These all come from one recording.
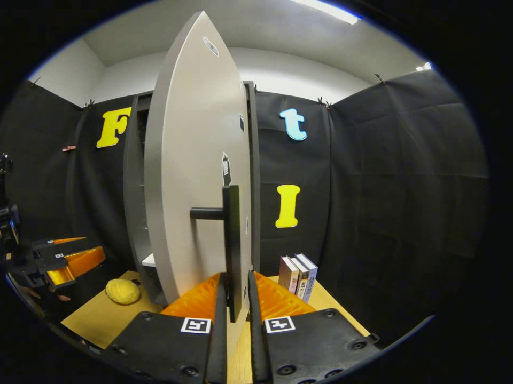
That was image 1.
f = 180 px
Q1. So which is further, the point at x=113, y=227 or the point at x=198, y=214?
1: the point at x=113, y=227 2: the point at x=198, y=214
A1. 1: the point at x=113, y=227

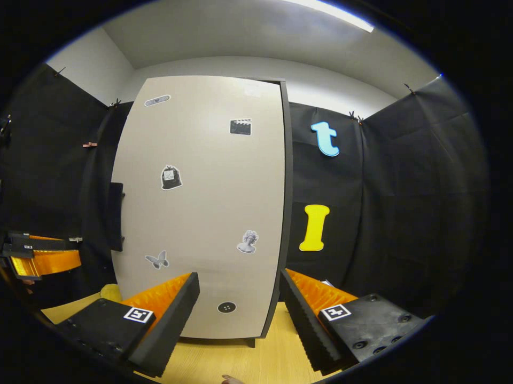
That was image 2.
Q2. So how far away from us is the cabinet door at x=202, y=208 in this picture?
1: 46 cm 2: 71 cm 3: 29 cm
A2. 3: 29 cm

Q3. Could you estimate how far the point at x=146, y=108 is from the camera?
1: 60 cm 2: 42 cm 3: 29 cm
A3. 3: 29 cm

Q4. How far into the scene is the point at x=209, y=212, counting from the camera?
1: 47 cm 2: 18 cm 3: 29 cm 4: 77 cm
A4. 3: 29 cm

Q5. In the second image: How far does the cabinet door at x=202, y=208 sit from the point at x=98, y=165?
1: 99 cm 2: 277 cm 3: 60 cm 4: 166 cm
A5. 1: 99 cm

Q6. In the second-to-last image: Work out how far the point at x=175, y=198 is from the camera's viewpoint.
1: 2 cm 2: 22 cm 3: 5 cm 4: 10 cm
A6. 4: 10 cm

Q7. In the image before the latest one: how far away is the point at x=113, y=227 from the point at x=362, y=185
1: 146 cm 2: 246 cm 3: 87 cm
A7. 1: 146 cm

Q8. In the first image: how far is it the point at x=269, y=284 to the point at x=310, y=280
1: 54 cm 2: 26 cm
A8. 1: 54 cm

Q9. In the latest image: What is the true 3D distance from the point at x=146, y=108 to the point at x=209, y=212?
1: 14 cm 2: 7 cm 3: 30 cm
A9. 3: 30 cm

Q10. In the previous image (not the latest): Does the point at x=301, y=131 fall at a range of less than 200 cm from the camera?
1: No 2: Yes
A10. 2: Yes

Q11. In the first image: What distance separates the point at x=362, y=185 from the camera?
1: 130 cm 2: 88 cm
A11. 2: 88 cm

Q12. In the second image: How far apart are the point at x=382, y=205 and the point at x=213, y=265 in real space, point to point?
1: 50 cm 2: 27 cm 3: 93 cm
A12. 3: 93 cm

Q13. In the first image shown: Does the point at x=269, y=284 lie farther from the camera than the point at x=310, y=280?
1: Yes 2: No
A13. 2: No

